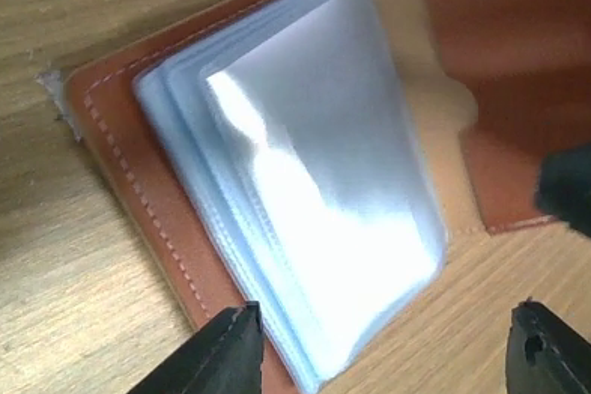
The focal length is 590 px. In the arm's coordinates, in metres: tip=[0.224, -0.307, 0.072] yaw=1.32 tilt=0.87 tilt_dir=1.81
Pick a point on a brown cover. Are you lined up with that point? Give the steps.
Brown cover: at (524, 5)
Spot straight below the gripper: (207, 271)
Gap right in the picture ≈ 0.067 m
Gap up in the picture ≈ 0.062 m
Picture right, in the arm's axes = (cos(yaw), sin(yaw)) = (cos(1.32), sin(1.32)) = (0.248, 0.969)
Picture up, in the arm's axes = (-sin(yaw), cos(yaw)) = (-0.969, 0.248)
Move = gap right × picture right + gap up × picture up = 0.067 × (0.248, 0.969) + 0.062 × (-0.969, 0.248) = (-0.043, 0.080) m
Goal = tip + move = (0.224, -0.307) + (-0.043, 0.080) = (0.181, -0.227) m
Distance to move = √((-0.043)² + 0.080²) = 0.091 m
Lined up (within 0.02 m)? 0.091 ≥ 0.02, so no
